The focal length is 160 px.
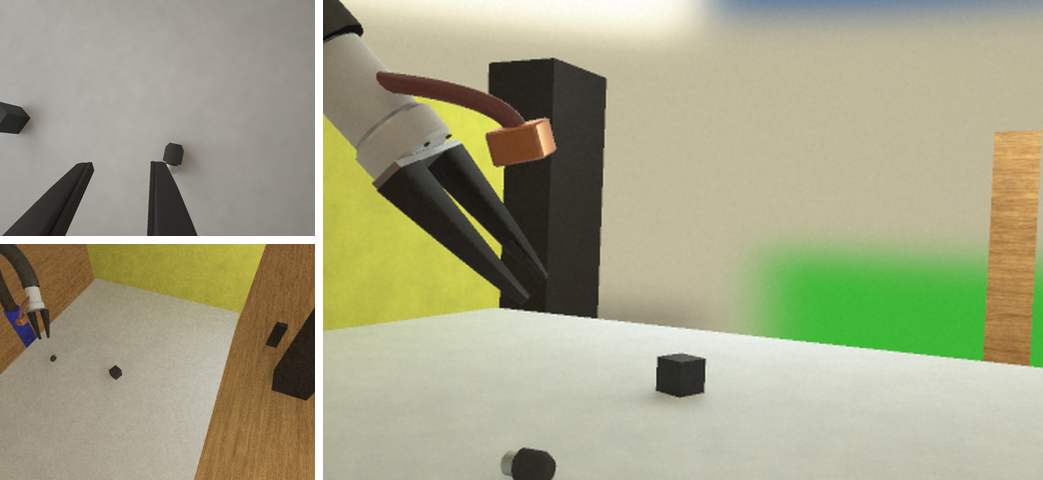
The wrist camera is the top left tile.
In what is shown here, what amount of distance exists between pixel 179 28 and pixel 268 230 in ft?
0.981

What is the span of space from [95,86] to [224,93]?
0.215m

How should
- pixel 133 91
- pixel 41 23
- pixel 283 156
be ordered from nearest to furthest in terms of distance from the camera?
pixel 283 156
pixel 133 91
pixel 41 23

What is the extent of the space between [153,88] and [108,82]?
0.084 m

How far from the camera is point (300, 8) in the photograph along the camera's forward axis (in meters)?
0.221

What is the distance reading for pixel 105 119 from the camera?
10.84 inches

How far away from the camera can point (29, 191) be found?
0.291m

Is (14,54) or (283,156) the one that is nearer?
(283,156)

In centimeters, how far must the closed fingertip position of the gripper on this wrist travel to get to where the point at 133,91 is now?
18.9

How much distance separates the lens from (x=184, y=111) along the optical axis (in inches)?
9.42

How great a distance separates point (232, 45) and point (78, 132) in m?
0.283

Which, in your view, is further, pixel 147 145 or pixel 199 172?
pixel 147 145

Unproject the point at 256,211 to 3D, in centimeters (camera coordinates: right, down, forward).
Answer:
(11.6, 10.9, 19.1)

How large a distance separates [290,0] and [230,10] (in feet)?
0.248

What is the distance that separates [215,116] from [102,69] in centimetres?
21.3

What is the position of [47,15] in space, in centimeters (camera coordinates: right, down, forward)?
(-25.1, -23.4, 37.5)

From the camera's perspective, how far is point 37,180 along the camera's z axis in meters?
0.291

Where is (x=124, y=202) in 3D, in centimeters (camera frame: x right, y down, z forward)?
(-4.8, 12.3, 23.8)

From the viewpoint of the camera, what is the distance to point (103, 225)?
24.0 centimetres

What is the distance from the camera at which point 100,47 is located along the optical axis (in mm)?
310

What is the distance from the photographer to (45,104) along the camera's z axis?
0.322 metres

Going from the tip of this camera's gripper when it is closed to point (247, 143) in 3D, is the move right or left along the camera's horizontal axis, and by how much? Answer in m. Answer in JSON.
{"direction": "right", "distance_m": 0.135}

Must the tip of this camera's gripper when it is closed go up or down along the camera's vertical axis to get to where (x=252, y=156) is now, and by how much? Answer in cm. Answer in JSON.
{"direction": "down", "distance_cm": 1.9}

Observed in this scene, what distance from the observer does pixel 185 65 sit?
25.3cm

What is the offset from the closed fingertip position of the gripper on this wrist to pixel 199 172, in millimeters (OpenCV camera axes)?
(77, 44, 120)

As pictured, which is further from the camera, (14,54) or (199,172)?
(14,54)

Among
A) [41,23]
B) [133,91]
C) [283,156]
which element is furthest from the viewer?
[41,23]
